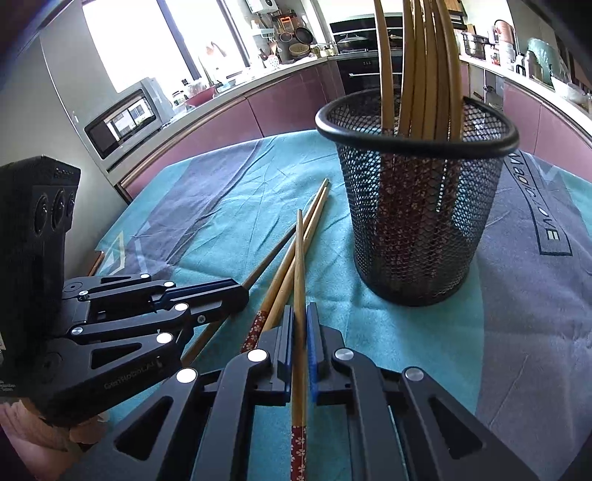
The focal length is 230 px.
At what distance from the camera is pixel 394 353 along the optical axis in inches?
4.11

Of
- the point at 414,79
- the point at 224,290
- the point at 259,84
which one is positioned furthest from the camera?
the point at 259,84

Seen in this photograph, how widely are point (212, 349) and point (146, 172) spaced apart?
0.699 m

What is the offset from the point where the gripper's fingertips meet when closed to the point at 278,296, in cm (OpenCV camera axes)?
(-1.3, -1.1, 1.2)

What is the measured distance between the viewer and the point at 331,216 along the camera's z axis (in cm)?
18.3

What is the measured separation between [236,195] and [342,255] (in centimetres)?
15.4

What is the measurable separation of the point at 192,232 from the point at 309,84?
1785 millimetres

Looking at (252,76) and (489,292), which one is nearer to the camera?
(489,292)

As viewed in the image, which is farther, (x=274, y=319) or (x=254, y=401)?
(x=274, y=319)

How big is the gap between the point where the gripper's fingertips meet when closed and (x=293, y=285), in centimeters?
2.6

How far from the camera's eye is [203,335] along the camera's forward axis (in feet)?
0.451

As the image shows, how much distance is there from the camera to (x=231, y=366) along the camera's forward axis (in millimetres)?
72

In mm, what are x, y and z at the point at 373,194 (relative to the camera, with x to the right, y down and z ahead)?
(29, -24, 82)

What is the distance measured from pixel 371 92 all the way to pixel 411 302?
0.122 meters

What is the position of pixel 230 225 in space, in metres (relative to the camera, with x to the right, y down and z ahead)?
(-0.066, -0.030, 0.217)

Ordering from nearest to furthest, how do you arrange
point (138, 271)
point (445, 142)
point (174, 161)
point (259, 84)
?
point (445, 142), point (138, 271), point (174, 161), point (259, 84)

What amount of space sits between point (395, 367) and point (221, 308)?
0.337 ft

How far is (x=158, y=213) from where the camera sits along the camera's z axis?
303 millimetres

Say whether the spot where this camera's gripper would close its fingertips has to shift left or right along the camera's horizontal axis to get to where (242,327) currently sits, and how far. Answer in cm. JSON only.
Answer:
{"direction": "left", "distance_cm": 3.8}

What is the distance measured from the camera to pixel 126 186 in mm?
526

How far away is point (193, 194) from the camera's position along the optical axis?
29.3 centimetres

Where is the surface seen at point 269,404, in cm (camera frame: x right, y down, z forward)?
(-1.0, 5.2, 6.7)

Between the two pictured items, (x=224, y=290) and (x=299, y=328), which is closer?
(x=299, y=328)

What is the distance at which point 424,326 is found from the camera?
108mm

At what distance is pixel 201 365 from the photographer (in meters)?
0.131

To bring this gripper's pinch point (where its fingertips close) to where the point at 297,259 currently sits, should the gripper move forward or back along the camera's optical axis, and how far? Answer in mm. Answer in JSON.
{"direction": "forward", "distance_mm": 22}

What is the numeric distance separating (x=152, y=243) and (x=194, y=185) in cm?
11.6
